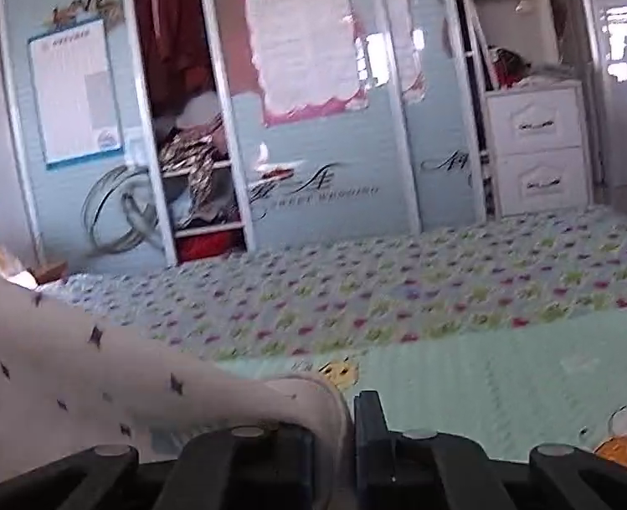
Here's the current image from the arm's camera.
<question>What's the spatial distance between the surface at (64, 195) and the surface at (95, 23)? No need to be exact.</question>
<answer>about 812 millimeters</answer>
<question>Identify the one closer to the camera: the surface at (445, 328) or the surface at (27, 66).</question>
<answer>the surface at (445, 328)</answer>
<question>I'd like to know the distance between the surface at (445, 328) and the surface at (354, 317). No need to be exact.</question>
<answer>about 189 millimeters</answer>
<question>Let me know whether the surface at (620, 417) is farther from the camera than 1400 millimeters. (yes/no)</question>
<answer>no</answer>
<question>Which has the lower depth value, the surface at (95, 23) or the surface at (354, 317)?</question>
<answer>the surface at (354, 317)</answer>
